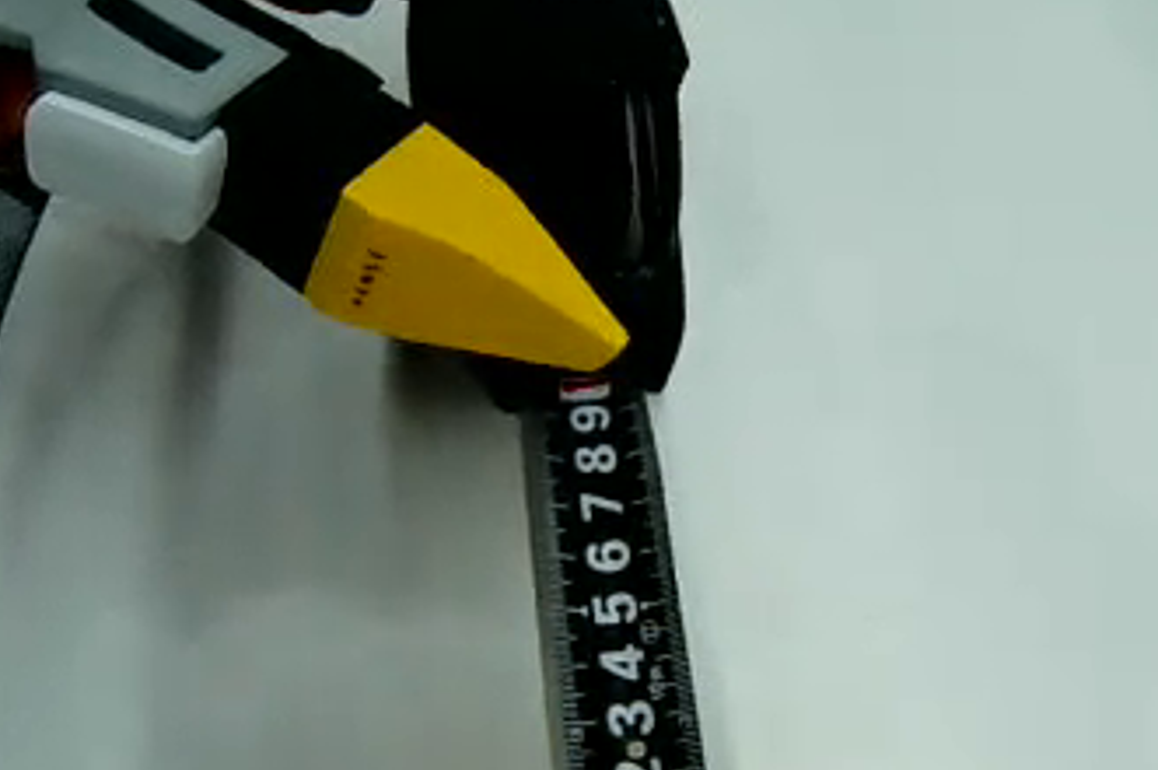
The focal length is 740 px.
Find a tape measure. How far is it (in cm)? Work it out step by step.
Pixel: (627, 726)
Endpoints: (546, 651), (681, 630)
Size in the image = √((681 - 546)² + (651 - 630)²) = 137 px
Actual size ≈ 2.3 cm
Distance = focal length · actual size / size in the image = 740 · 2.3 / 137 = 12.4 cm
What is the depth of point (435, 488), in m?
0.159
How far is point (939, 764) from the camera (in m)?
0.130
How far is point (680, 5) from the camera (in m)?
0.230
